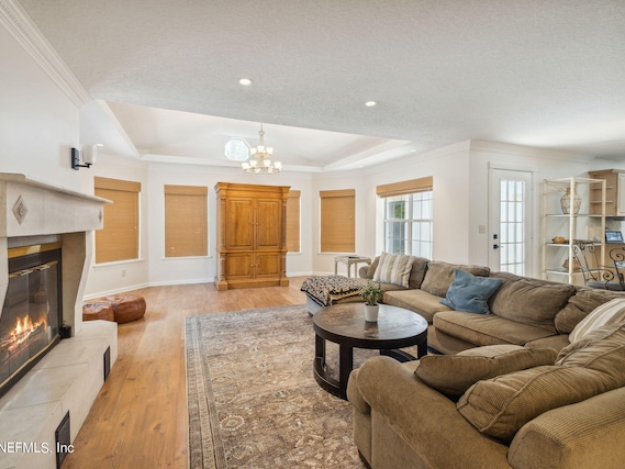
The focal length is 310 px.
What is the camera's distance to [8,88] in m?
1.69

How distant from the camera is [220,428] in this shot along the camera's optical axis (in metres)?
1.91

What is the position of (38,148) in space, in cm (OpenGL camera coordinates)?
(-183, 57, -202)

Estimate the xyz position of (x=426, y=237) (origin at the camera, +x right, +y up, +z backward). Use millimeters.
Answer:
(2041, -58, -5610)

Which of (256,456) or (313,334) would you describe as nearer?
(256,456)

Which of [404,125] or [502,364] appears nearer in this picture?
[502,364]

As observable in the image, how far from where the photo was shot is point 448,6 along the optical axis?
66.0 inches

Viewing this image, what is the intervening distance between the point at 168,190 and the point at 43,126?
417cm

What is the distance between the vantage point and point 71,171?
2.59m

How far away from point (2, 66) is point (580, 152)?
7045 millimetres

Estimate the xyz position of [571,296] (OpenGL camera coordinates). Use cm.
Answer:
(201, -48, -246)

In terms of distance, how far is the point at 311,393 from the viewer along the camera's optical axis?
2305 mm

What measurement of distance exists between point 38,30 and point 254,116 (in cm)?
195

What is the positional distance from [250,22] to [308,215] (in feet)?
18.4

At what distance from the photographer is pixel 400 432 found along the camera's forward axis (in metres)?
1.22

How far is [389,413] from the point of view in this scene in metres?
1.28

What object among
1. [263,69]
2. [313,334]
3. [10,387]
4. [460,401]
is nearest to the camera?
[460,401]

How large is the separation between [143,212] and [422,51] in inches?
221

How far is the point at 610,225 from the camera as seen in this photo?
5827mm

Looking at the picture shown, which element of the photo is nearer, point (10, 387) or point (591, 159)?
point (10, 387)

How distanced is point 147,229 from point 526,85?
620 centimetres

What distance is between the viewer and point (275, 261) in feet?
20.9

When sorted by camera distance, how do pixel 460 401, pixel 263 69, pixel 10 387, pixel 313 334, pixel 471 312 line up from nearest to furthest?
1. pixel 460 401
2. pixel 10 387
3. pixel 263 69
4. pixel 471 312
5. pixel 313 334
